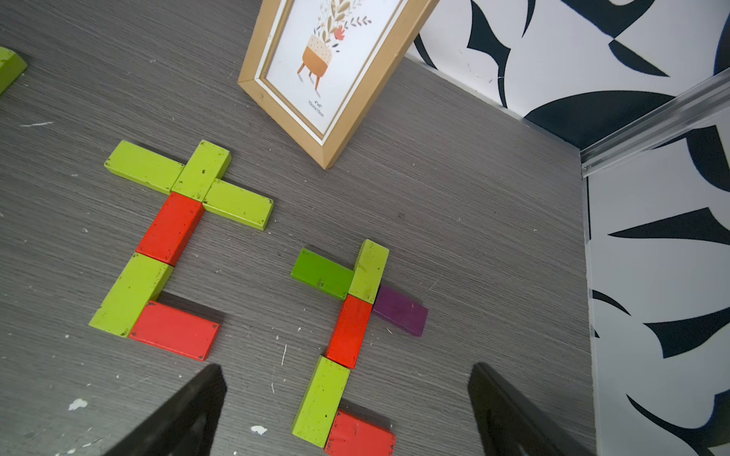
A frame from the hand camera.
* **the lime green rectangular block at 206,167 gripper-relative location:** left: 14.8 cm, up: 2.6 cm, forward: 19.1 cm
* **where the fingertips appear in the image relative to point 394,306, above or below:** below
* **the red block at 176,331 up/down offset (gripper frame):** down: 7.7 cm
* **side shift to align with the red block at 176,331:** left: 14.7 cm
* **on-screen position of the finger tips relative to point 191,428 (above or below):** above
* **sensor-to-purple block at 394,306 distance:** 26.5 cm
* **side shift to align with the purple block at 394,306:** right: 4.2 cm
